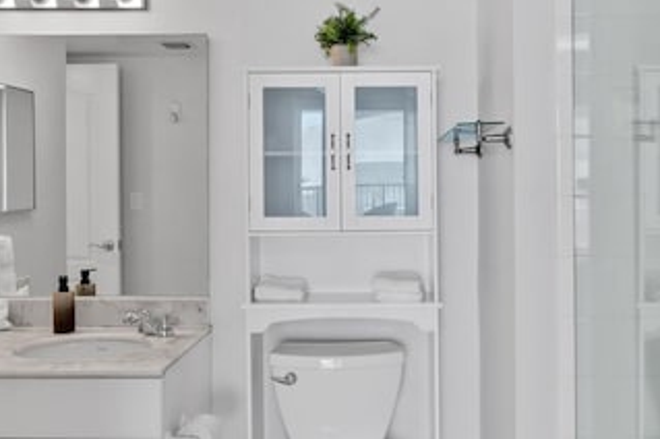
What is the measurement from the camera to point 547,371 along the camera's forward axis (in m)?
2.36

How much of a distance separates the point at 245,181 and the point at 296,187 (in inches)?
9.3

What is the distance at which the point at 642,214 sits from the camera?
5.67 feet

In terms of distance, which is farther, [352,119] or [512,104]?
[352,119]

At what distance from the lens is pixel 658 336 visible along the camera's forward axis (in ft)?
5.45

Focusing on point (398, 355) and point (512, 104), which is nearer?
point (512, 104)

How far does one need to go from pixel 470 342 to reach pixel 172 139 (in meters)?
1.35

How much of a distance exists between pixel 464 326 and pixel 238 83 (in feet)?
4.09

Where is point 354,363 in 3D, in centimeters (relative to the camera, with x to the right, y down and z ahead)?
(8, 49, 288)

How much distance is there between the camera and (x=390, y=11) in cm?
315

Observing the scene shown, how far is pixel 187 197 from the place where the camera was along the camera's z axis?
3.12 metres

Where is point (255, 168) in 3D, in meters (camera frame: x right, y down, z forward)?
(-0.26, -0.18, 2.94)

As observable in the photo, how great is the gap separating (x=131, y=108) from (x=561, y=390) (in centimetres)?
181

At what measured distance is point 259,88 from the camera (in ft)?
9.60

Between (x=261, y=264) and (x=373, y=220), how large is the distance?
0.50 meters

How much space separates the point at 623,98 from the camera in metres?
1.84

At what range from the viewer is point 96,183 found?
312cm

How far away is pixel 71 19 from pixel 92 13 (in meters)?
0.08

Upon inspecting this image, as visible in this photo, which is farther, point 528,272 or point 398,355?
point 398,355

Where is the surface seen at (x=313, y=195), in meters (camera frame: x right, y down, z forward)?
(-0.06, -0.09, 2.96)

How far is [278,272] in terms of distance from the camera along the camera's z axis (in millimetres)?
3183
